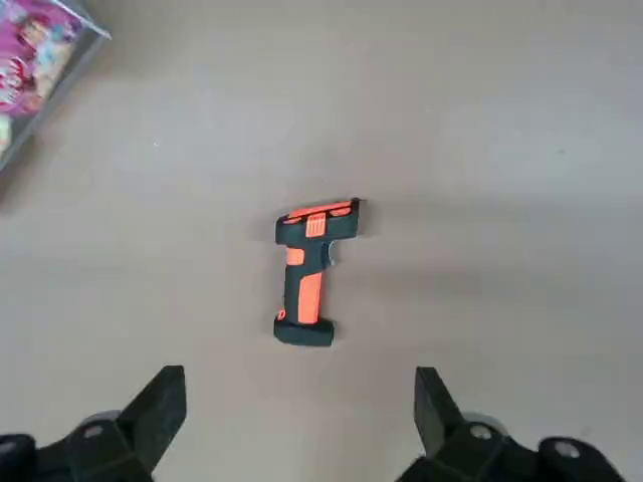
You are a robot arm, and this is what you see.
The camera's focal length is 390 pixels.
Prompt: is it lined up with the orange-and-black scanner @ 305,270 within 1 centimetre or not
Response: no

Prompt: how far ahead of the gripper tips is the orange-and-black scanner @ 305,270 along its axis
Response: The orange-and-black scanner @ 305,270: 0.318 metres.

